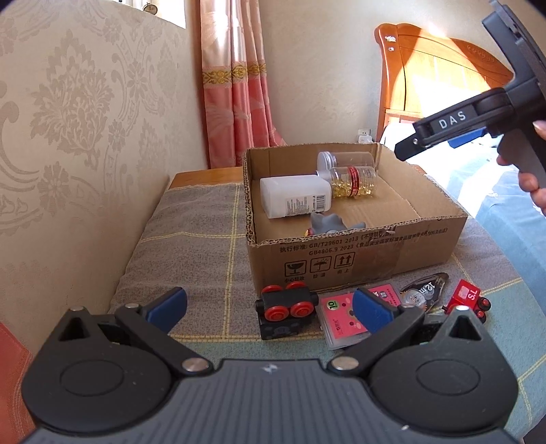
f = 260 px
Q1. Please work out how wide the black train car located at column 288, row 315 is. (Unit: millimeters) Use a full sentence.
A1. The real width of the black train car located at column 288, row 315 is roughly 49 mm.

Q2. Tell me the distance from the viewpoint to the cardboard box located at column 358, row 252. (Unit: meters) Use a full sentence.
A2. The cardboard box located at column 358, row 252 is at a depth of 0.229 m.

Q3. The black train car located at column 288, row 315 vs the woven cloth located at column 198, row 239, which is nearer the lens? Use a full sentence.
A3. Between the black train car located at column 288, row 315 and the woven cloth located at column 198, row 239, the lens is nearest to the black train car.

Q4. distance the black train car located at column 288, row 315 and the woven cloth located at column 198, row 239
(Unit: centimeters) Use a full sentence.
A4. The Euclidean distance from the black train car located at column 288, row 315 to the woven cloth located at column 198, row 239 measures 17.5 cm.

